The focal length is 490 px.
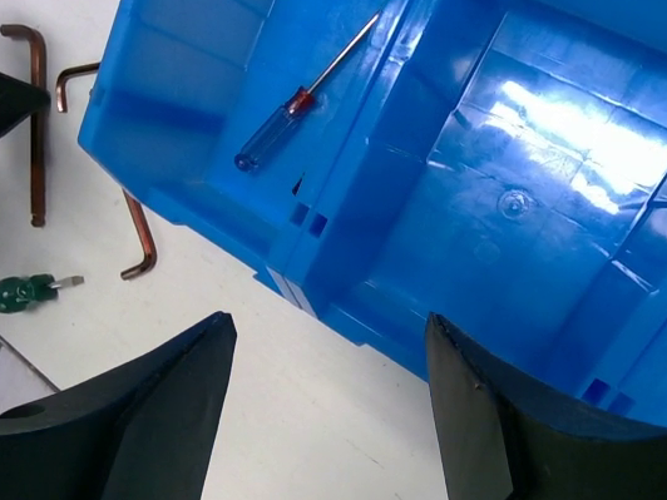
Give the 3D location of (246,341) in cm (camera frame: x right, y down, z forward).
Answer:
(-6.9, 7.3, 39.1)

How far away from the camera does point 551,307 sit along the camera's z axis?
29.7 centimetres

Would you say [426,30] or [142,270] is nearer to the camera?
[426,30]

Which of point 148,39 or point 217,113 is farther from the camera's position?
point 217,113

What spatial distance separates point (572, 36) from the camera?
0.280m

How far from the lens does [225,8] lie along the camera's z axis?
318 mm

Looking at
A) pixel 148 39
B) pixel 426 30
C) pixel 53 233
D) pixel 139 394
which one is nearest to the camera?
pixel 139 394

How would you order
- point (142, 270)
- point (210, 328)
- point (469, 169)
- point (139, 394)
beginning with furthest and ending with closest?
point (142, 270) → point (469, 169) → point (210, 328) → point (139, 394)

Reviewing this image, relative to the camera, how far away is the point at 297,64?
34.9 centimetres

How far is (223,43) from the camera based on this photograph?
33.3cm

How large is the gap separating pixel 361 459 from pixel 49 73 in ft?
1.390

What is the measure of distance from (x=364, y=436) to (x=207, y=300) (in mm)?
165

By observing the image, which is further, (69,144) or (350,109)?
(69,144)

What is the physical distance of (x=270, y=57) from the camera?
0.357m

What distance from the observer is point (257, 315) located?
15.13 inches

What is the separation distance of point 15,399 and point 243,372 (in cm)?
28.3

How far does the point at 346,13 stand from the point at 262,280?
186 millimetres

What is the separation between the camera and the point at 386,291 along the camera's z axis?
13.27 inches

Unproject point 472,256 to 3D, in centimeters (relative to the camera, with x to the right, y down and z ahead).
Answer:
(8.9, 0.4, 31.3)

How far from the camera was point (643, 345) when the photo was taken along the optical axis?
18.5 cm

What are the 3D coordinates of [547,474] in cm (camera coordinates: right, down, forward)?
(2.7, 2.8, 5.9)

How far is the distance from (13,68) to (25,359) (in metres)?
0.281

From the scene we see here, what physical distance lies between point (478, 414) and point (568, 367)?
174 mm
